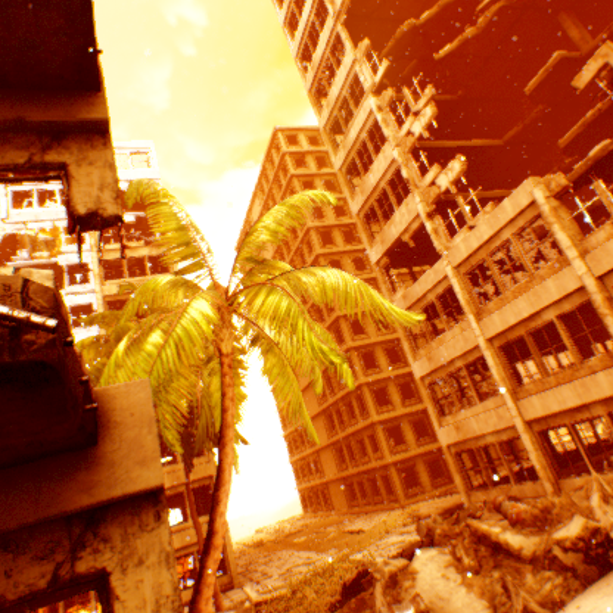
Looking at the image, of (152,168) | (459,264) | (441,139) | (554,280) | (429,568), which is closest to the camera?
(429,568)

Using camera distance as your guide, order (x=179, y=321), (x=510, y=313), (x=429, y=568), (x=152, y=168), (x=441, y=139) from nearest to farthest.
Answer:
1. (x=179, y=321)
2. (x=429, y=568)
3. (x=510, y=313)
4. (x=441, y=139)
5. (x=152, y=168)

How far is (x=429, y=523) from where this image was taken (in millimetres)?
17237

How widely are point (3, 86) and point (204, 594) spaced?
715cm

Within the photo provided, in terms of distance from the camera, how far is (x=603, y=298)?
13.0m

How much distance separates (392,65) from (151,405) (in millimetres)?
30045

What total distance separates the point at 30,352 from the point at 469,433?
65.5ft

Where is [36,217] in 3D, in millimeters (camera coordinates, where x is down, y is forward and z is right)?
(-5984, 30443, -17776)

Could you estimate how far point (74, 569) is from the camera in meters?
2.82

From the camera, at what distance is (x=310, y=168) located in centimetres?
4690

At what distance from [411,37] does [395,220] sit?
917 cm

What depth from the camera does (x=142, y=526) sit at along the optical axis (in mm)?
3000

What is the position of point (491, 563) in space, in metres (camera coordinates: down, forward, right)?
(4.97, 9.71, 3.62)

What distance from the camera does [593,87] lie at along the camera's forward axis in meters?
20.7

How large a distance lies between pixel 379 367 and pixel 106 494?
1496 inches

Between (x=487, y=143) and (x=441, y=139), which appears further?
(x=441, y=139)

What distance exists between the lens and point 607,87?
15.2 meters

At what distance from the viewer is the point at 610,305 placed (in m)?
12.9

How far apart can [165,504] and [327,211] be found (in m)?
43.6

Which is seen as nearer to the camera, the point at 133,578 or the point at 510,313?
the point at 133,578

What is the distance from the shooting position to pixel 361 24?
24583 millimetres

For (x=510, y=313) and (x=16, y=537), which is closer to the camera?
(x=16, y=537)

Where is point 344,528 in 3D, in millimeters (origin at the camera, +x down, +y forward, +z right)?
(15248, 34280, 2611)
